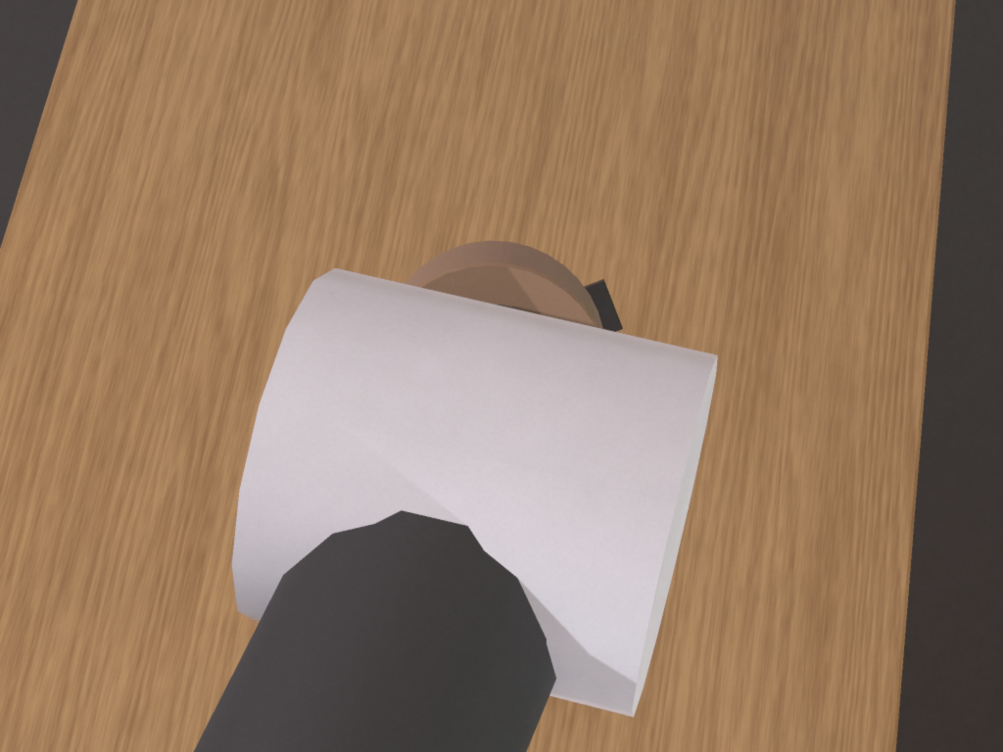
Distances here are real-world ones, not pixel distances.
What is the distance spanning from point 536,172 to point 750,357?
176mm

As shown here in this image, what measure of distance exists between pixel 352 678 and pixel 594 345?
0.106 m

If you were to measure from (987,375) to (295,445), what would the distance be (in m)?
1.705

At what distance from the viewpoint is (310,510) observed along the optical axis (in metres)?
0.497

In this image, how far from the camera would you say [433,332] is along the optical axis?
512 mm

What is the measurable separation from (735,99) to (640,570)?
81.0cm

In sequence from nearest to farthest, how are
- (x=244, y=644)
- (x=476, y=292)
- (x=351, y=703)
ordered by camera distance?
1. (x=351, y=703)
2. (x=476, y=292)
3. (x=244, y=644)

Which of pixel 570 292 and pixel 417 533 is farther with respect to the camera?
pixel 570 292

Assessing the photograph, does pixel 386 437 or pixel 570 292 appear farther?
pixel 570 292

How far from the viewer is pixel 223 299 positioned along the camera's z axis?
1.204 metres

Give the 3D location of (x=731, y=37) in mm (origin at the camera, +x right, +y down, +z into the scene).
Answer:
(143, -211, 1279)

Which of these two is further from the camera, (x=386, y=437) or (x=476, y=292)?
(x=476, y=292)

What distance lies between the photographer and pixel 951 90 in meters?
2.268

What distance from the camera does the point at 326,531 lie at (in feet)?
1.634

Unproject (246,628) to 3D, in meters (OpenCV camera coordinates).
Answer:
(-0.138, 0.137, 1.113)

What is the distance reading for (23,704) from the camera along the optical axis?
1.096 m

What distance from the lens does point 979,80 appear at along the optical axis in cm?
227.3

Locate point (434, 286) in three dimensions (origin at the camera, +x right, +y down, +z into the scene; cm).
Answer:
(-2.2, -3.0, 68.0)

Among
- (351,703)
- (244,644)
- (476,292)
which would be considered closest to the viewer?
(351,703)

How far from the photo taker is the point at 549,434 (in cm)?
49.3

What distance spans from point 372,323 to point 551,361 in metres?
0.046

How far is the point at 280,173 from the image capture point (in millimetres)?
1242

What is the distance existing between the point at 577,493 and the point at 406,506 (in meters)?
0.041
